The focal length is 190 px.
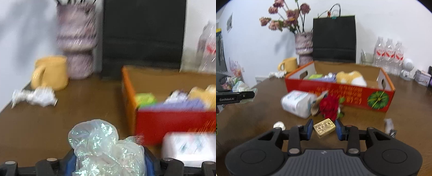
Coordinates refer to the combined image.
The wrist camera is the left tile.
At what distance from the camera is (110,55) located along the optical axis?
58.9 cm

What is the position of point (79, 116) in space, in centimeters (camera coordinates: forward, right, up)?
(40.1, -6.1, -5.9)

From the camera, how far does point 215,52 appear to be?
2.094 ft

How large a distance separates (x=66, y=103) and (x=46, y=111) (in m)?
0.06

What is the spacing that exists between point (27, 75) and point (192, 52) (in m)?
0.67

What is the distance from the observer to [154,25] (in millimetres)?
559

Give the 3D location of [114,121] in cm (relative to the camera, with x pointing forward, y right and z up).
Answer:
(38.1, 1.2, -6.8)

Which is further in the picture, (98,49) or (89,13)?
(98,49)

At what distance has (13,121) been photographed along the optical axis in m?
0.37

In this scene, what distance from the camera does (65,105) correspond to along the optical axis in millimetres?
441

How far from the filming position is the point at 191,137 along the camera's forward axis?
256mm

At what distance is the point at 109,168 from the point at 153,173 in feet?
0.11

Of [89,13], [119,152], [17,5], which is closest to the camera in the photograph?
[119,152]

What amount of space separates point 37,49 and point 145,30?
41.7 centimetres

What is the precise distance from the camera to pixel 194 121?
0.28m

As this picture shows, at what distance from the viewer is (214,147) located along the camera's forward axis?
22.6 cm

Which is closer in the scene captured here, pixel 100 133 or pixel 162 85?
pixel 100 133
